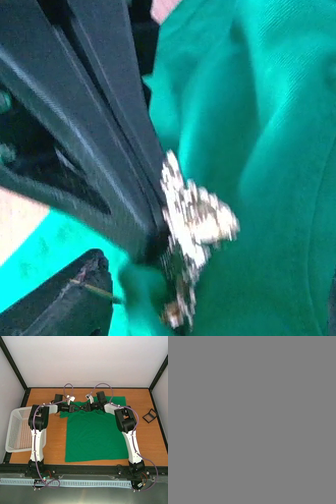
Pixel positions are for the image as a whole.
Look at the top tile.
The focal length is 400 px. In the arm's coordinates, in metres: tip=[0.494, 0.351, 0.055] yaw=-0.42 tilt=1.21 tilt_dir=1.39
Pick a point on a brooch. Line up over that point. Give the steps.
Brooch: at (192, 219)
Spot straight below the gripper: (221, 267)
Gap right in the image ~ 0.005 m (measured in the arm's xy plane; from this camera angle, the point appears left of the landing spot)
Gap up in the image ~ 0.003 m
Image right, in the arm's axes = (cos(yaw), sin(yaw)) = (cos(-0.42), sin(-0.42)) = (0.913, -0.408)
Image up, in the arm's axes = (-sin(yaw), cos(yaw)) = (0.408, 0.913)
Move = gap right * image right + gap up * image up = 0.005 * (0.913, -0.408) + 0.003 * (0.408, 0.913) = (0.006, 0.001) m
Target = tip + move = (0.494, 0.351) + (0.006, 0.001) = (0.500, 0.352) m
Distance to move = sqrt(0.006**2 + 0.001**2) = 0.006 m
Lined up to begin with (within 0.02 m)? 0.006 < 0.02, so yes
